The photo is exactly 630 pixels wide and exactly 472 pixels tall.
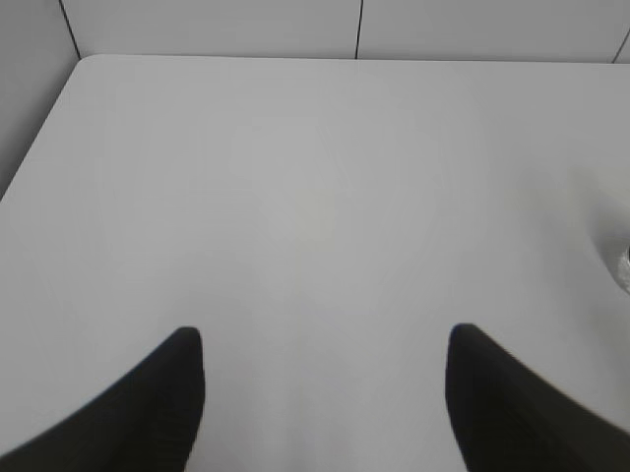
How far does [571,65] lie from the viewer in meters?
0.748

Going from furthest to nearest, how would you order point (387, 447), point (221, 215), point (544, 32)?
1. point (544, 32)
2. point (221, 215)
3. point (387, 447)

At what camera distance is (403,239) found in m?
0.485

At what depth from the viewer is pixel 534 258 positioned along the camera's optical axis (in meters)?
0.477

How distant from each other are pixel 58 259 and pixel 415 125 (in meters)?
0.435

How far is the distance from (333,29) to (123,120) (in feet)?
1.014

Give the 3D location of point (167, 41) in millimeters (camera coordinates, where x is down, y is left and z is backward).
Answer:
(-254, 211, -683)

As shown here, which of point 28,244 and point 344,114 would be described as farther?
point 344,114

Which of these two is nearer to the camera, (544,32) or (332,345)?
(332,345)

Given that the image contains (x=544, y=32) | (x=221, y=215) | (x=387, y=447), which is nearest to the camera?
(x=387, y=447)

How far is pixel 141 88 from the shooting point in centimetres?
64.7

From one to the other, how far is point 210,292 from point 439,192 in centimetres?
27.2

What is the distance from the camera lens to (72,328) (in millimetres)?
394

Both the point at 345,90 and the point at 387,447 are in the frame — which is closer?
the point at 387,447

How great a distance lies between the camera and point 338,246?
475mm

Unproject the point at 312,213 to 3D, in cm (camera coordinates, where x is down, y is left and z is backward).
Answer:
(-0.9, 0.6, -50.4)

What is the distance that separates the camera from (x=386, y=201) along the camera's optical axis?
1.719 feet

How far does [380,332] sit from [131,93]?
456 mm

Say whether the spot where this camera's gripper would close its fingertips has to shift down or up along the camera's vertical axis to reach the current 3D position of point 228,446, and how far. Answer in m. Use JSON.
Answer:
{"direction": "down", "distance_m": 0.125}

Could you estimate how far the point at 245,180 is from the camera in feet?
1.752

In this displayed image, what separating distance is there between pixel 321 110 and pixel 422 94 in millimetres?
150

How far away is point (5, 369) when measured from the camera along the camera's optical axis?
1.201 feet

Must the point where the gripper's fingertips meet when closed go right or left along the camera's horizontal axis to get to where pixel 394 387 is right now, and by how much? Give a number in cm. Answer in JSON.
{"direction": "right", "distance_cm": 5.7}

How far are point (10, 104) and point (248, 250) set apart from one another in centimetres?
31.9

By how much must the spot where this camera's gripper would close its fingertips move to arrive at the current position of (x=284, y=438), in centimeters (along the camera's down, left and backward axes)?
(12.2, 2.6, -22.7)

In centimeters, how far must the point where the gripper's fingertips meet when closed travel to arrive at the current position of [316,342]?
28.8

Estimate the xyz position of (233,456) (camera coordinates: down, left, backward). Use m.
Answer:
(0.163, 0.058, -0.337)
